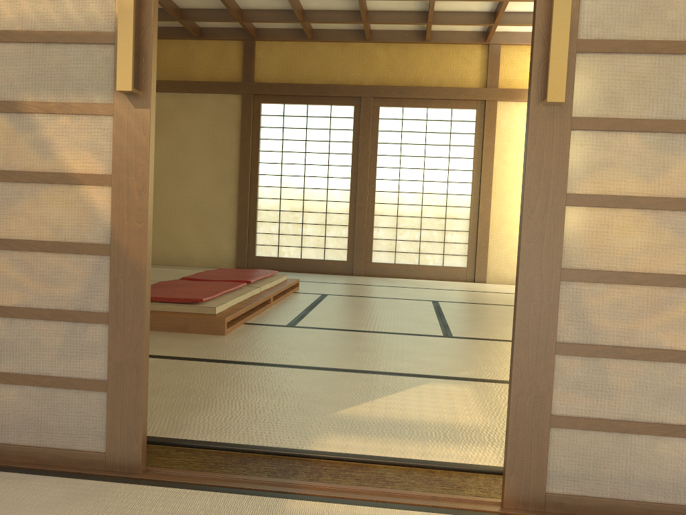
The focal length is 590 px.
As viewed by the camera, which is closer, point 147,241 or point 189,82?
point 147,241

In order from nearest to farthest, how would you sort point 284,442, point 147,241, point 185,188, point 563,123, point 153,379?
point 563,123
point 147,241
point 284,442
point 153,379
point 185,188

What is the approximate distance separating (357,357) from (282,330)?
760 mm

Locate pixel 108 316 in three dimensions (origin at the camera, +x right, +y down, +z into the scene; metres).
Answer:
(-0.62, 0.16, 1.56)

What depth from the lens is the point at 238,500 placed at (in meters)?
1.45

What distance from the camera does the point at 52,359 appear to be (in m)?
1.59

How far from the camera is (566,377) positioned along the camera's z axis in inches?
57.0

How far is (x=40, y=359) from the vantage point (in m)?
1.59

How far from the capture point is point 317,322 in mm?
3993

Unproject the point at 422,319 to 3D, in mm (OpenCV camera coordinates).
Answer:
(575, 449, 4306)

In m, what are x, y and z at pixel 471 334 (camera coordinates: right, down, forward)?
(0.83, 0.49, 3.81)

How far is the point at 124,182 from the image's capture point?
1.53 meters

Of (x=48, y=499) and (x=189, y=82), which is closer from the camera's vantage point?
(x=48, y=499)

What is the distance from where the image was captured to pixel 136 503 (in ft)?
4.63

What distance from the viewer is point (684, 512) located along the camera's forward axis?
1.43 metres

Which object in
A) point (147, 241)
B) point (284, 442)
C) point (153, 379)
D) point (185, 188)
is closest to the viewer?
point (147, 241)

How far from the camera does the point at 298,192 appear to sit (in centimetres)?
757

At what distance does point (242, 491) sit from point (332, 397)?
85 cm

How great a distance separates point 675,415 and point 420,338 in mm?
2201

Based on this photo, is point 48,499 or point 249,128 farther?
point 249,128

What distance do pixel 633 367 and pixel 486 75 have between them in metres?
6.40

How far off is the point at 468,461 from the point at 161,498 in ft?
2.86

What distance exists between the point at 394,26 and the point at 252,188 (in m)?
2.64
